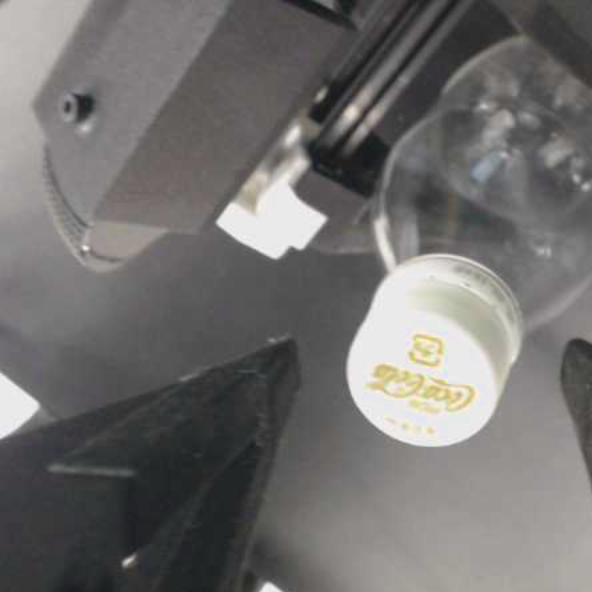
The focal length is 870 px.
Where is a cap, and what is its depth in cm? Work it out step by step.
Location: (436, 346)
Edges: (397, 439), (471, 261)
Size in pixels = sqrt((471 - 397)^2 + (439 - 261)^2) = 193 px
Physical size ≈ 4.0 cm
Distance from the camera = focal length * physical size / size in pixels = 870 * 4.0 / 193 = 18.0 cm
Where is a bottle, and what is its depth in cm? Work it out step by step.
Location: (494, 210)
Edges: (382, 181), (560, 311)
Size in pixels = sqrt((560 - 382)^2 + (311 - 181)^2) = 220 px
Physical size ≈ 6.0 cm
Distance from the camera = focal length * physical size / size in pixels = 870 * 6.0 / 220 = 23.7 cm
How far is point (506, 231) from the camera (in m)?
0.21
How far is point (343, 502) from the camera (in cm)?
45.3
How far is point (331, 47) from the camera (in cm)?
16.5
